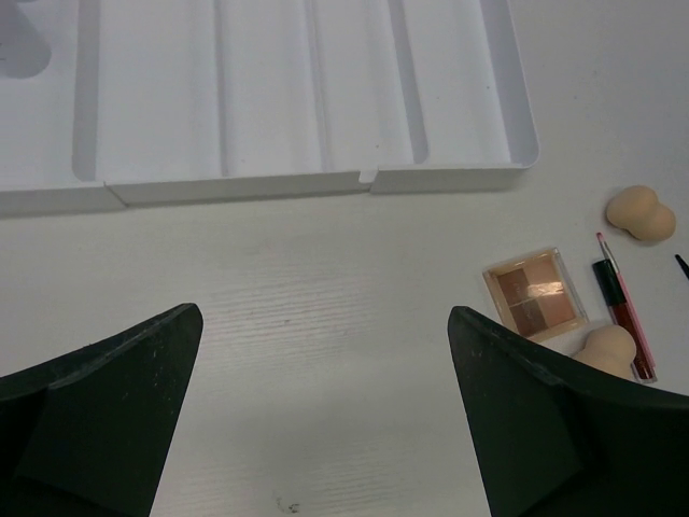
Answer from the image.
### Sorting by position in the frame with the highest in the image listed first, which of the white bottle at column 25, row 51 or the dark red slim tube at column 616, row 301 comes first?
the white bottle

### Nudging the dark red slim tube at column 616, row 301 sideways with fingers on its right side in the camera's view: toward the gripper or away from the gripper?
toward the gripper

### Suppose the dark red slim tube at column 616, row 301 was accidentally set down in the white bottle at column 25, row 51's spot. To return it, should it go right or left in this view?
right

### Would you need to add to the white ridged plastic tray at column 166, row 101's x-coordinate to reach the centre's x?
yes

